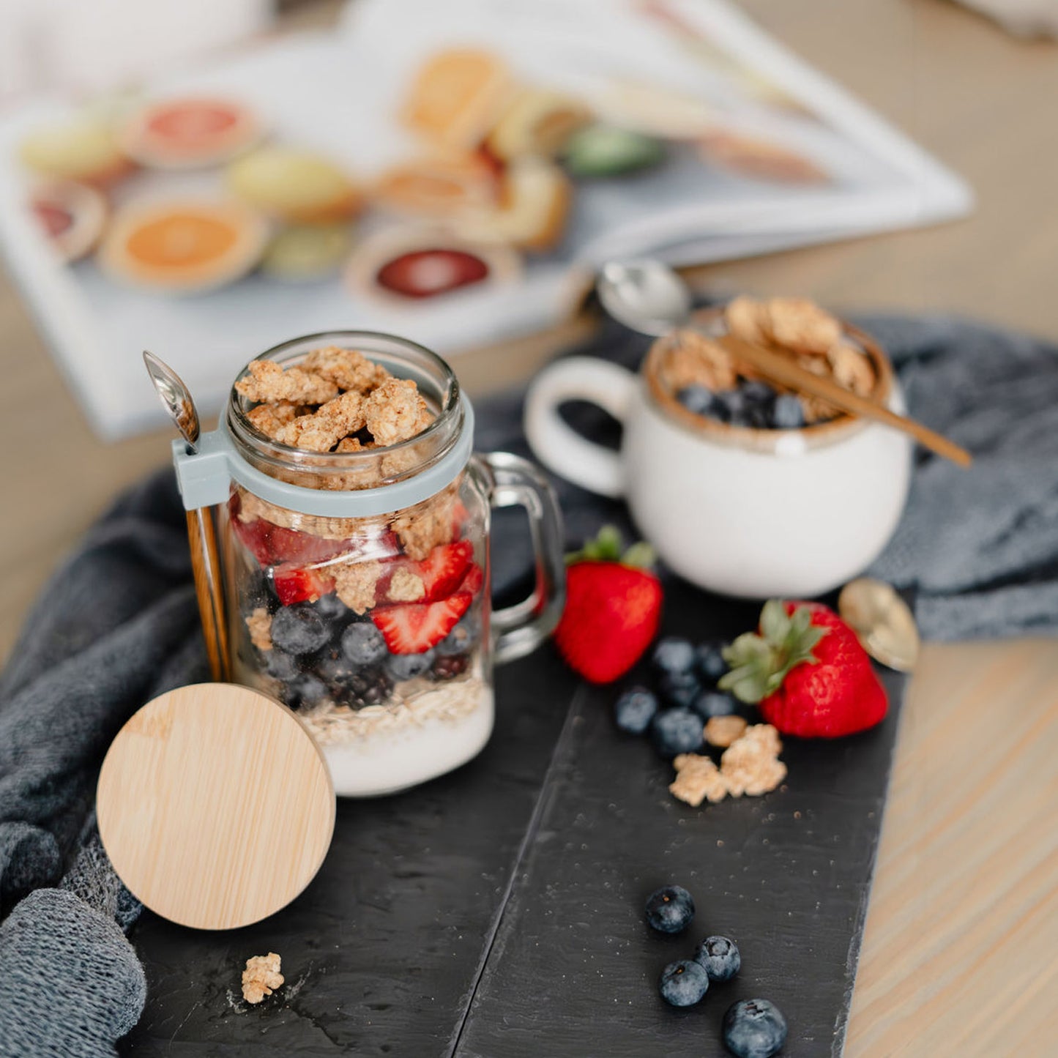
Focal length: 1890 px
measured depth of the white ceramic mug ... 594 mm
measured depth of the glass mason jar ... 523 mm
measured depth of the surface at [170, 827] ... 524 mm
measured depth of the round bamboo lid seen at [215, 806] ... 524 mm
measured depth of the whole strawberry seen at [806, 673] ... 577 mm
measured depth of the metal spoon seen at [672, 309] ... 700 mm
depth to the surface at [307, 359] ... 543 mm
